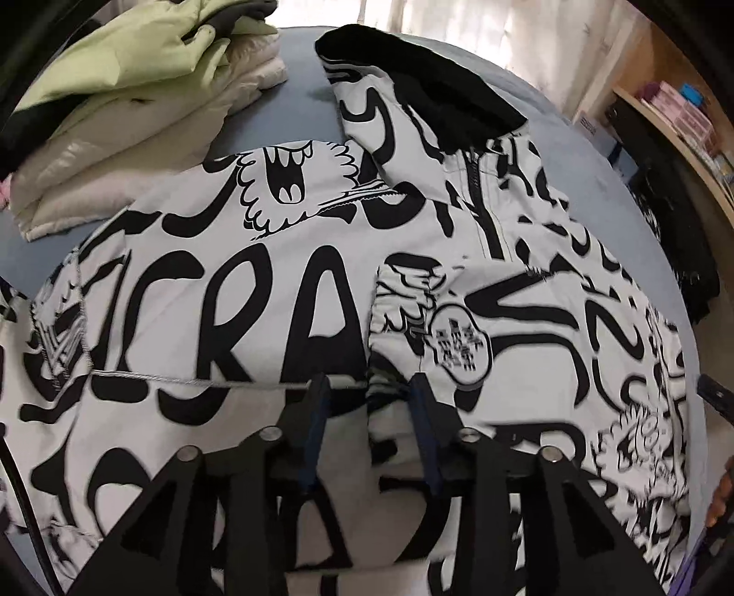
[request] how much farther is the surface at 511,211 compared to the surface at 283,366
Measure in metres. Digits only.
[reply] 0.083
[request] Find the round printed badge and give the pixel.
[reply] 458,353
